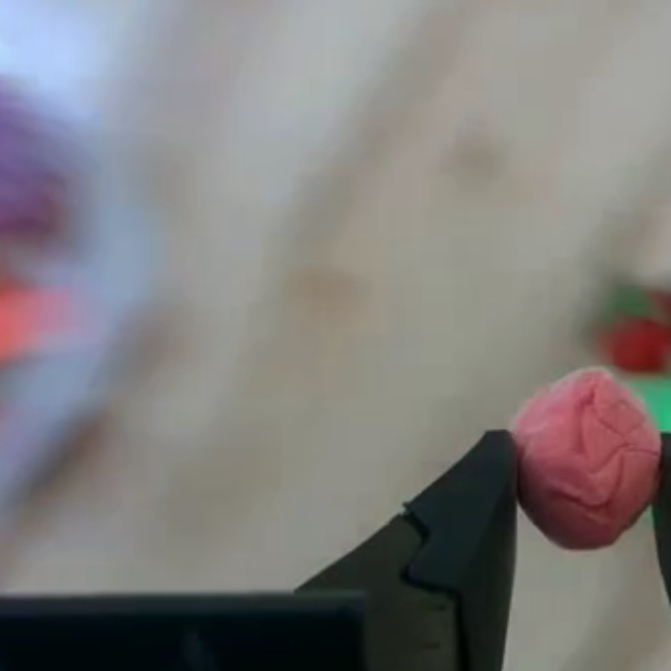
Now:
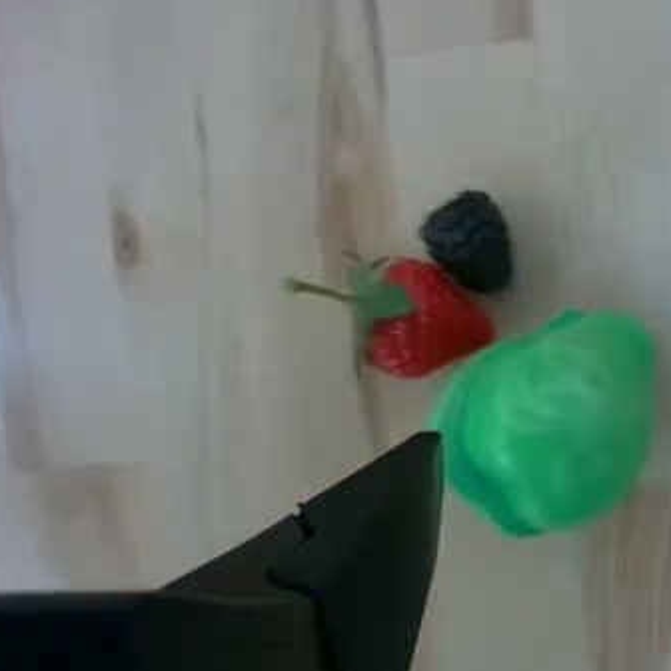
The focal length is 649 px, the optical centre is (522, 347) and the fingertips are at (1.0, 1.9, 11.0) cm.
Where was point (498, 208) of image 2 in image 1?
out of view
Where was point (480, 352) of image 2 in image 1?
[657, 377]
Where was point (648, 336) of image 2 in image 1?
out of view
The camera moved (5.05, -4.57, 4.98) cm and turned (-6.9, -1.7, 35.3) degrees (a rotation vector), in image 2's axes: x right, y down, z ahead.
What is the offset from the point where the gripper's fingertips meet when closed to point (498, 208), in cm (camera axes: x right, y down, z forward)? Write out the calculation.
Match in image 1: out of view, so can't triangulate
Estimated depth: about 17.3 cm
Right of the camera = (x - centre x) * depth / focal length = (498 - 522) * 17.3 / 649 = -0.6 cm
Down from the camera = (y - centre y) * depth / focal length = (208 - 347) * 17.3 / 649 = -3.7 cm
From the fingertips = (right, down, depth) - fingertips = (-0.6, -3.7, 17.3) - (1.0, 1.9, 11.0) = (-1.6, -5.6, 6.3) cm
If I closed now, would that point be between the fingertips? no
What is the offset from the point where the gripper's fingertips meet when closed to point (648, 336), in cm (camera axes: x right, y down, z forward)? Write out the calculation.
Match in image 1: out of view, so can't triangulate
Estimated depth: about 17.8 cm
Right of the camera = (x - centre x) * depth / focal length = (648 - 522) * 17.8 / 649 = 3.5 cm
Down from the camera = (y - centre y) * depth / focal length = (336 - 347) * 17.8 / 649 = -0.3 cm
From the fingertips = (right, down, depth) - fingertips = (3.5, -0.3, 17.8) - (1.0, 1.9, 11.0) = (2.5, -2.2, 6.8) cm
If I closed now, would that point be between the fingertips? no
